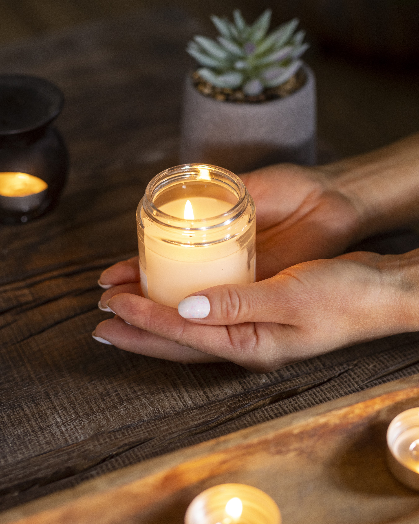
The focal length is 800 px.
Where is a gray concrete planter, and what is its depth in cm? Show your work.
Position in the image: (249, 129)
Edge pixels: (182, 133), (316, 126)
Size in pixels = √((316 - 182)² + (133 - 126)²) = 134 px
Real size ≈ 9.5 cm
Depth = focal length × real size / size in pixels = 800 × 9.5 / 134 = 56.7 cm
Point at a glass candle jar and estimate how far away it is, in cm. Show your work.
Position in the image: (194, 232)
Edge pixels: (169, 304), (218, 167)
Size in pixels = √((218 - 169)² + (304 - 167)²) = 145 px
Real size ≈ 8.2 cm
Depth = focal length × real size / size in pixels = 800 × 8.2 / 145 = 45.2 cm
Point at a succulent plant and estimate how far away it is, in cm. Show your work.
Position in the image: (249, 53)
Edge pixels: (189, 54), (308, 46)
Size in pixels = √((308 - 189)² + (54 - 46)²) = 119 px
Real size ≈ 8.4 cm
Depth = focal length × real size / size in pixels = 800 × 8.4 / 119 = 56.5 cm
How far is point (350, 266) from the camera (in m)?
0.455
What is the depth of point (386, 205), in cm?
55.5
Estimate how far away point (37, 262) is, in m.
0.540
